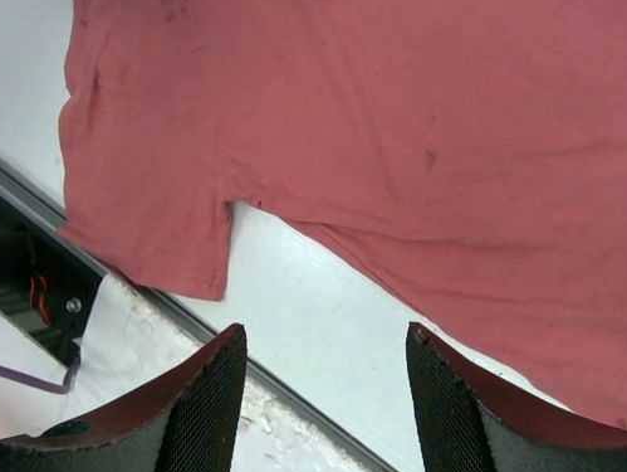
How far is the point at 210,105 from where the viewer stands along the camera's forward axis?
39.6cm

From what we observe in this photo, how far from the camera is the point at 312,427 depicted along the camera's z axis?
1.245 ft

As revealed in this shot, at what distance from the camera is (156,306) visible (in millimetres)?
433

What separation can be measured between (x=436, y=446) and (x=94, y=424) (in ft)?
0.246

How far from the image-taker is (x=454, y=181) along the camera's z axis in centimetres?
32.7

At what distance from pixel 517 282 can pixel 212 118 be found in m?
0.257

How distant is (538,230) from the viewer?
30.8 cm

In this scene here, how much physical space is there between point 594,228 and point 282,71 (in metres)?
0.239

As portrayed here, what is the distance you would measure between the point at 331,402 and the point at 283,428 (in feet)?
0.152

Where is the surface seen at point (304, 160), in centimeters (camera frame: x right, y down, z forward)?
(-0.6, -5.5, 36.8)

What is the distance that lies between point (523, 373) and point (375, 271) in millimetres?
120

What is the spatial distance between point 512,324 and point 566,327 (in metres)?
0.033

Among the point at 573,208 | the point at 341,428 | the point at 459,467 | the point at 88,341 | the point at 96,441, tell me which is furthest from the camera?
the point at 88,341

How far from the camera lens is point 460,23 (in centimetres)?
31.9

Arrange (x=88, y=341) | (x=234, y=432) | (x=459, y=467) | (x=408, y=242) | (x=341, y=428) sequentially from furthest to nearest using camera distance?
1. (x=88, y=341)
2. (x=341, y=428)
3. (x=408, y=242)
4. (x=234, y=432)
5. (x=459, y=467)

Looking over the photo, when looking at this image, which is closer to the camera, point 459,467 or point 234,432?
point 459,467

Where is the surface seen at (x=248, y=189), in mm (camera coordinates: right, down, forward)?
(-49, -35, 381)

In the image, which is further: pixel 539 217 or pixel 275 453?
pixel 275 453

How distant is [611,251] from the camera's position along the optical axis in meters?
0.292

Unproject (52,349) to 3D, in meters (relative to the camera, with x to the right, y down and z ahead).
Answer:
(-0.260, 0.113, 0.493)

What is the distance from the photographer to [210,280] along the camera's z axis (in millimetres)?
406

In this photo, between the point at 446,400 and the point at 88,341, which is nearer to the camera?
the point at 446,400

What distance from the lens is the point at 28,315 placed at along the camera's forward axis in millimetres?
493
